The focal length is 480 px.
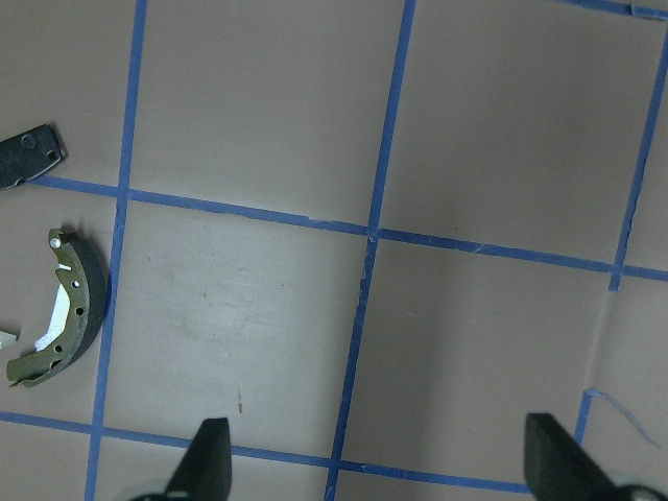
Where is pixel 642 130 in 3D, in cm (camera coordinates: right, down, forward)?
(28.9, -11.3, 45.8)

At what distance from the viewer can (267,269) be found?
0.465 m

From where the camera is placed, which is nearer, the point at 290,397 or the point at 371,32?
the point at 371,32

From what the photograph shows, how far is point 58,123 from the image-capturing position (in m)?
0.445

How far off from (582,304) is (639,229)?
9.0cm

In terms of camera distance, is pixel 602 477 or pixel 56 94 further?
pixel 56 94

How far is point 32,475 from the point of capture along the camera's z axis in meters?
0.484

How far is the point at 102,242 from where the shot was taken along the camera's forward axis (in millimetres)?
459

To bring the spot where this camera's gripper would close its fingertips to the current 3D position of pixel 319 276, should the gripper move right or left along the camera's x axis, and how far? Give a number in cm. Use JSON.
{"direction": "left", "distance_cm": 3.0}

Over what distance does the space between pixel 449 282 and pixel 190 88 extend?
0.999 ft

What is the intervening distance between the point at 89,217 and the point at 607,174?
0.495 metres

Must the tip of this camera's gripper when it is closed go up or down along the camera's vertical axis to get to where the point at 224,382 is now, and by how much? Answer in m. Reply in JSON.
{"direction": "down", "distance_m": 0.073}

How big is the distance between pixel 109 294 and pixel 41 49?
233 mm

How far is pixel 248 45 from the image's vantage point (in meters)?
0.441

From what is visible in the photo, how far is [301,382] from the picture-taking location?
479 mm

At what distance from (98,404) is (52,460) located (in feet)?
0.254

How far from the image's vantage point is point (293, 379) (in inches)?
18.83

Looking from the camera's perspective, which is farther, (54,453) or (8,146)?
(54,453)

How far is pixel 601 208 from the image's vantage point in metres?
0.465

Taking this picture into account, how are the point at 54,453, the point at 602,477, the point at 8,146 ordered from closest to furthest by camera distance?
the point at 602,477, the point at 8,146, the point at 54,453

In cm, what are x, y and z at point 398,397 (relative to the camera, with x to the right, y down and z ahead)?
(6.0, 14.7, 48.2)

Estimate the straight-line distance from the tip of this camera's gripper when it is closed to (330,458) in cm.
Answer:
36.2

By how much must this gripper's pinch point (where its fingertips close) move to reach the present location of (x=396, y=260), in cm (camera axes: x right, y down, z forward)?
(4.4, -4.8, 30.6)

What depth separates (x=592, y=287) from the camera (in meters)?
0.474

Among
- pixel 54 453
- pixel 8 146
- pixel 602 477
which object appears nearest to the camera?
pixel 602 477

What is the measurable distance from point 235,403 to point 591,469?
413 millimetres

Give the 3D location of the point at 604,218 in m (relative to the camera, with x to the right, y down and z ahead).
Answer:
(0.258, -0.030, 0.467)
